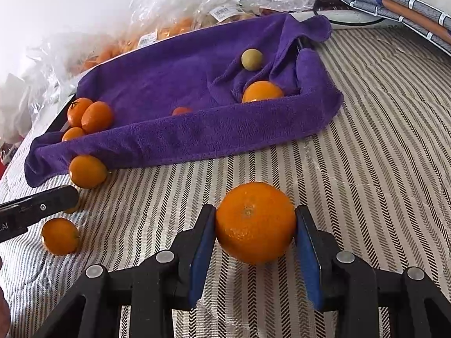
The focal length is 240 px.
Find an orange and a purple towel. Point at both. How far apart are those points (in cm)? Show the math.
Orange: at (255, 219), depth ~ 10.2 cm
Purple towel: at (195, 70), depth ~ 27.9 cm
Difference in the image plane ~ 14.9 cm
Depth difference = 27.9 - 10.2 = 17.7 cm
Total distance = sqrt(difference in the image plane**2 + depth difference**2) = sqrt(14.9**2 + 17.7**2) = 23.1 cm
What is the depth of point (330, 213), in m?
0.132
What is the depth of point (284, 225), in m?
0.103
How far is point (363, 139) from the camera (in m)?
0.163
